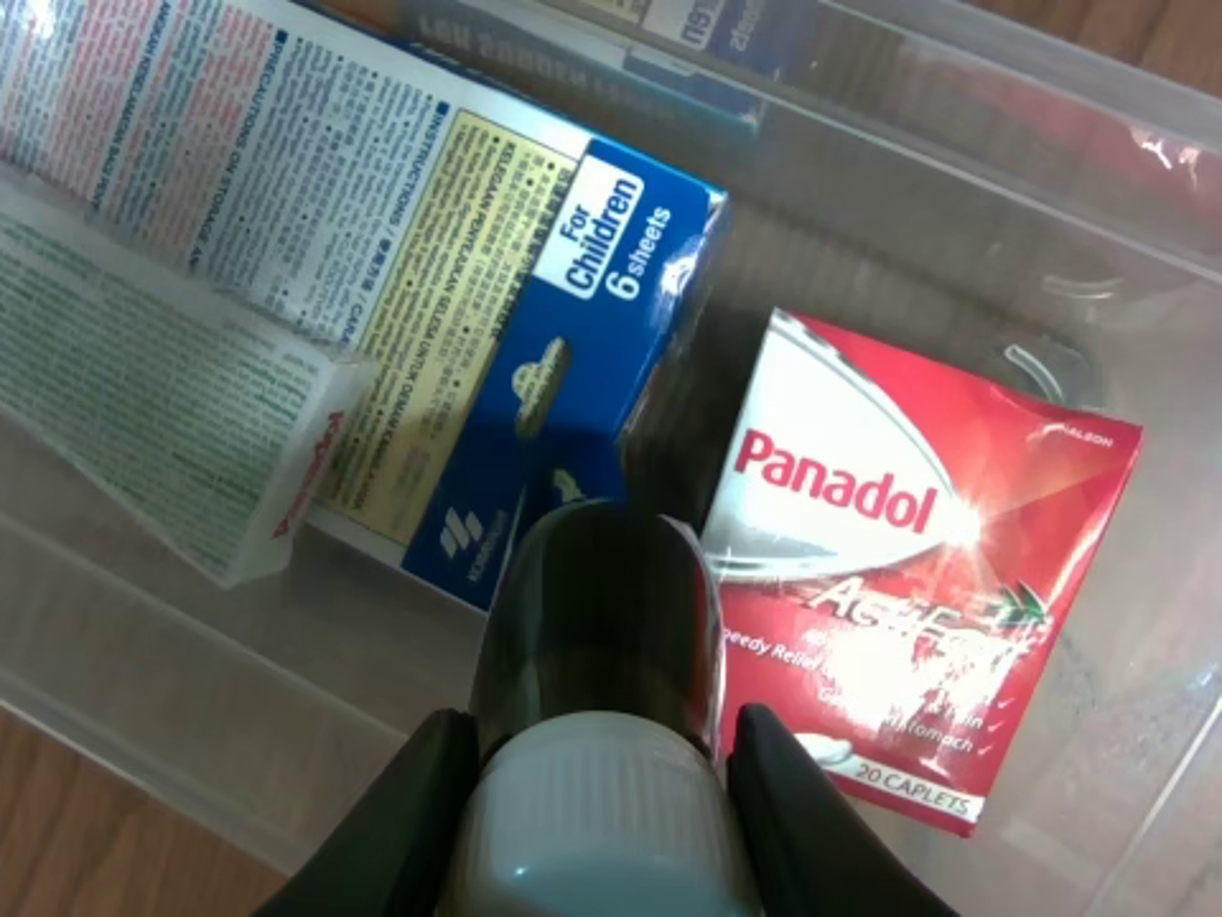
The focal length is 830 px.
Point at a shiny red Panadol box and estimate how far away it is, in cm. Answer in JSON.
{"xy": [917, 599], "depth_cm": 15.2}
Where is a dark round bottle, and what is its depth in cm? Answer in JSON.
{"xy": [599, 612], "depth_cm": 9.6}
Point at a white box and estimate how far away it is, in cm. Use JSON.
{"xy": [67, 332], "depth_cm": 15.6}
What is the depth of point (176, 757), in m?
0.232
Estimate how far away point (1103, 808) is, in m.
0.185
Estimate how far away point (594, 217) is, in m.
0.161
